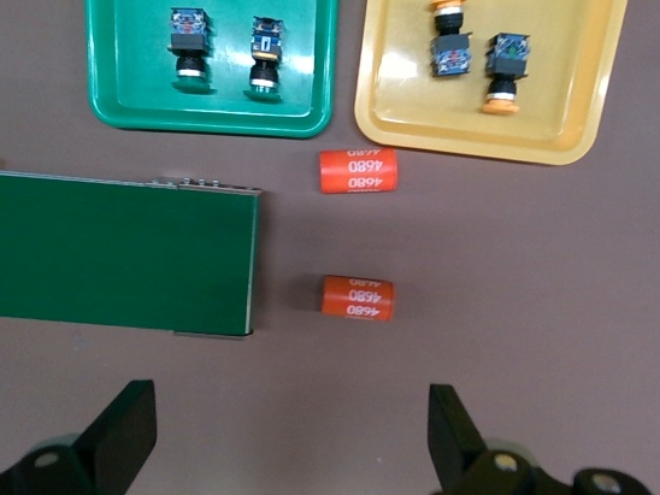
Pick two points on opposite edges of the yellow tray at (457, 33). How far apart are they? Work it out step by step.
Actual size ≈ 26.5 cm
Edges: (365, 22), (615, 52)
Size in the image = √((615 - 365)² + (52 - 22)²) = 252 px
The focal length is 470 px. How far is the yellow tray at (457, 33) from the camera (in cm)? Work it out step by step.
Depth = focal length × actual size / size in the image = 470 × 26.5 / 252 = 49.4 cm
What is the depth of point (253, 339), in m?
0.567
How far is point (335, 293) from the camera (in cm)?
51.9
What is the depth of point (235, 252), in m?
0.475
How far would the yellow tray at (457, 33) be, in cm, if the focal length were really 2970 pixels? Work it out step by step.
Depth = focal length × actual size / size in the image = 2970 × 26.5 / 252 = 312.3 cm
